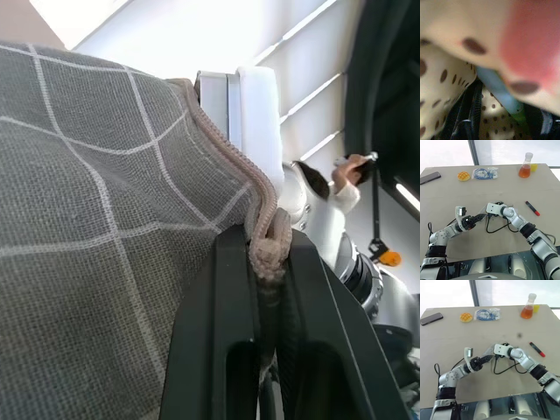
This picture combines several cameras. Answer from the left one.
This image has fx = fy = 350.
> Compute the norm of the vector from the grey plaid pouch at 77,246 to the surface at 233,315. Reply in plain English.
It's about 44 mm.
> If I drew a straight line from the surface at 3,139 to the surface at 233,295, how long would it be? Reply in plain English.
73 mm
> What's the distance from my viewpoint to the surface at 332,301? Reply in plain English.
66 mm.
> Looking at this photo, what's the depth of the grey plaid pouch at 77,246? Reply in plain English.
85 mm, roughly.
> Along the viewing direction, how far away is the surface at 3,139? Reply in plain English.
Estimated at 91 mm.
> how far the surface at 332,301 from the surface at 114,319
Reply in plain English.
Looks like 50 mm.
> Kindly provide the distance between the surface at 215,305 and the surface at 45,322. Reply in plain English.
Approximately 38 mm.
